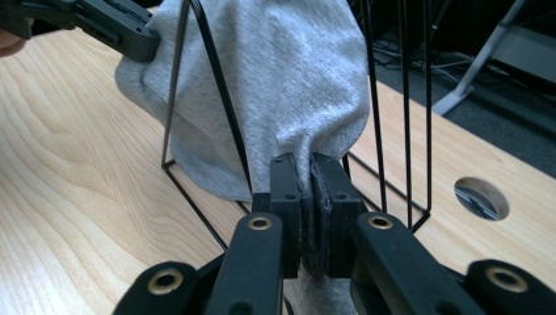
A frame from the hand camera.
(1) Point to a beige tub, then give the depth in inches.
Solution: Not in this picture
